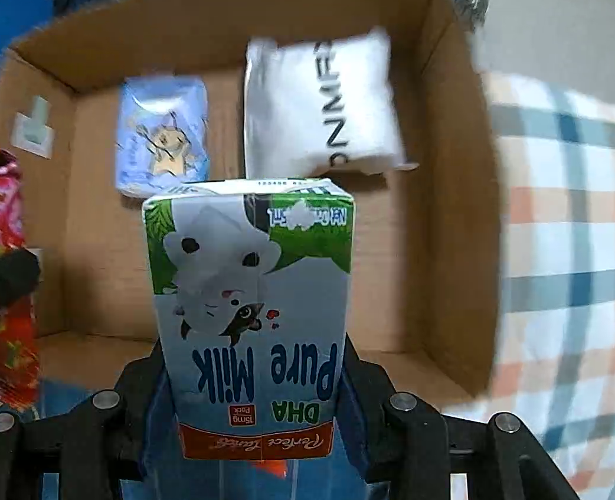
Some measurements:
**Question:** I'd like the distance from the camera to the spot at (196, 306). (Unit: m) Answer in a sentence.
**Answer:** Looking through the camera, the spot at (196, 306) is about 0.079 m away.

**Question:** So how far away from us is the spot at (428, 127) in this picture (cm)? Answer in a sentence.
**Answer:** The camera sees the spot at (428, 127) at a depth of 25.0 cm.

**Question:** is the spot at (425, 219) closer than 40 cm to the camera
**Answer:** Yes

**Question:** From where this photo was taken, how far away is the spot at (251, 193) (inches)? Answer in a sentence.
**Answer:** The estimated depth of the spot at (251, 193) from the camera is 2.9 in.

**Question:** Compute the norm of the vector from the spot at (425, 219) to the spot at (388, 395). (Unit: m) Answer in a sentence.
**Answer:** The Euclidean distance from the spot at (425, 219) to the spot at (388, 395) measures 0.205 m.

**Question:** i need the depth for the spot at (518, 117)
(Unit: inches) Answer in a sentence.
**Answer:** The spot at (518, 117) has a depth from the camera of 10.4 in.

